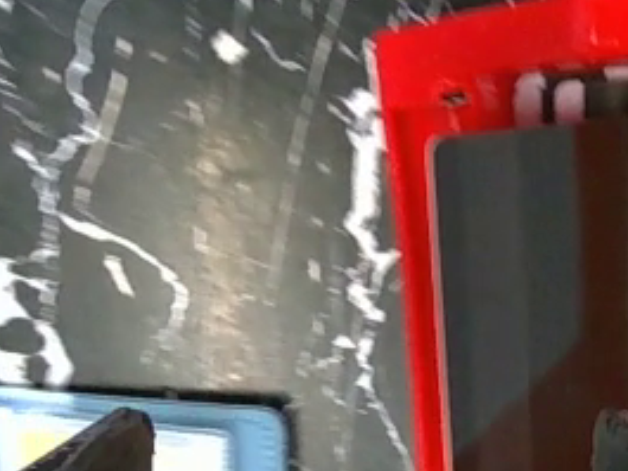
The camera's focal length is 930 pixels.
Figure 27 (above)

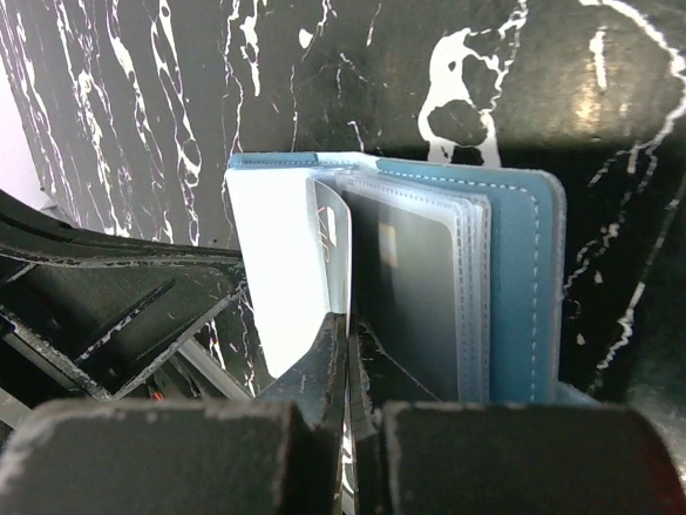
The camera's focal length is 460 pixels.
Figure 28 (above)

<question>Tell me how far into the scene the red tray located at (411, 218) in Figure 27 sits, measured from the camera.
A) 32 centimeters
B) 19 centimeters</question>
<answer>B</answer>
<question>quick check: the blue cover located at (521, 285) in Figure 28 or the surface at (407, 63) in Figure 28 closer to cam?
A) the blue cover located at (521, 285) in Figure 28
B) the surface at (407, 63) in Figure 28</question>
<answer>A</answer>
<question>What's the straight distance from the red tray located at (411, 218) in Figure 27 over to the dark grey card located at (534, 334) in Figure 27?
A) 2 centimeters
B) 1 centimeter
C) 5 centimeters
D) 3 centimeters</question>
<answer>D</answer>
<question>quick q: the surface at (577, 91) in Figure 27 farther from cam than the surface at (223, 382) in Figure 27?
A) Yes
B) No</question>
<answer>B</answer>
